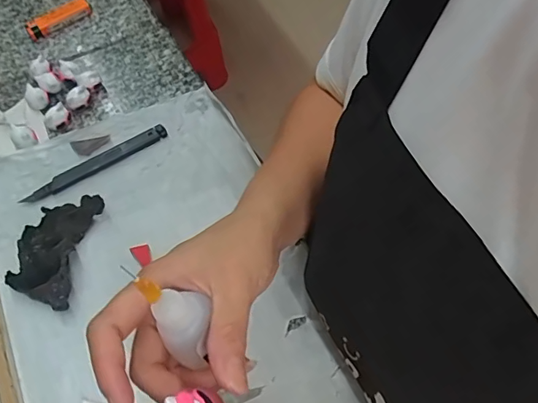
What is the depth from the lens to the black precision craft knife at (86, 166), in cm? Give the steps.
Opposite edges: (21, 202), (165, 128)
Actual size across the view: about 15.6 cm
Apparent size = sqrt((165 - 21)^2 + (202 - 128)^2) = 162 px
Focal length: about 470 px
Depth = focal length * actual size / apparent size = 470 * 15.6 / 162 = 45.3 cm
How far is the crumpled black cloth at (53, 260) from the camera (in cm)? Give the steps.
Opposite edges: (95, 194), (54, 310)
Actual size across the view: about 10.5 cm
Apparent size = sqrt((95 - 54)^2 + (310 - 194)^2) = 123 px
Depth = focal length * actual size / apparent size = 470 * 10.5 / 123 = 40.1 cm
